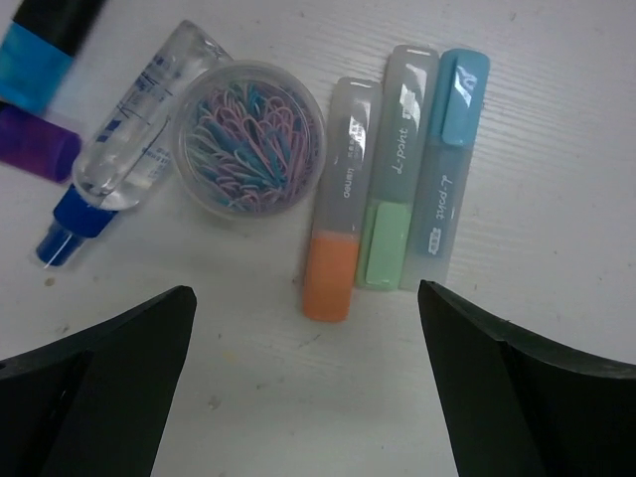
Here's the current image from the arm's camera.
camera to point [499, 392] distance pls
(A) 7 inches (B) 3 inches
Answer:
B
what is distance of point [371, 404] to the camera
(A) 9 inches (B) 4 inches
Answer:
A
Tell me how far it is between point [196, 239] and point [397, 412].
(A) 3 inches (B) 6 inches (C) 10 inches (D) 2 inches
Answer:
B
